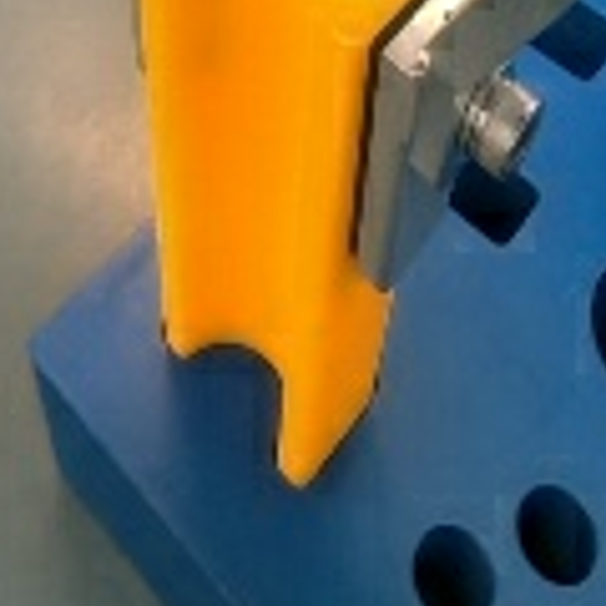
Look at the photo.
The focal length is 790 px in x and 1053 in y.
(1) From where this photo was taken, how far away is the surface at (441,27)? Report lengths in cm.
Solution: Approximately 10.6 cm.
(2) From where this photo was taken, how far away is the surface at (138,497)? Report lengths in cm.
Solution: Approximately 18.7 cm.
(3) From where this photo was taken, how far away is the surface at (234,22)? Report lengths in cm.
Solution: Approximately 13.5 cm.
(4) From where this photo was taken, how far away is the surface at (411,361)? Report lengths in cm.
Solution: Approximately 20.6 cm.
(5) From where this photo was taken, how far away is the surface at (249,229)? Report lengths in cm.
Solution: Approximately 16.7 cm.
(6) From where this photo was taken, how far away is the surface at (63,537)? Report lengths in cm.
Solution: Approximately 22.7 cm.
